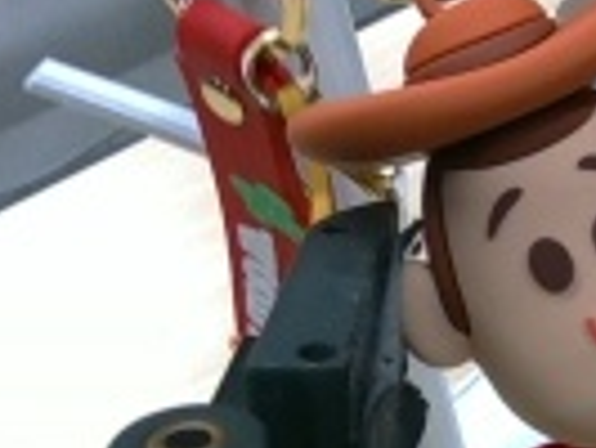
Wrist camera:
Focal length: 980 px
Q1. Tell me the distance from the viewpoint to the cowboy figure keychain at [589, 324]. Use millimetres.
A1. 84mm.

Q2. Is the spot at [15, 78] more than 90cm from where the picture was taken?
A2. yes

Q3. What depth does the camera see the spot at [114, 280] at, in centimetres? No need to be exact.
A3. It's 40cm away.

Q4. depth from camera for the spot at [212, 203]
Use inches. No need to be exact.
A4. Close to 16in.

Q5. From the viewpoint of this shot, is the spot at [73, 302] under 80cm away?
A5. yes

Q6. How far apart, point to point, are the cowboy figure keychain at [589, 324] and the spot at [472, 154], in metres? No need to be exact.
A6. Approximately 0.02m.

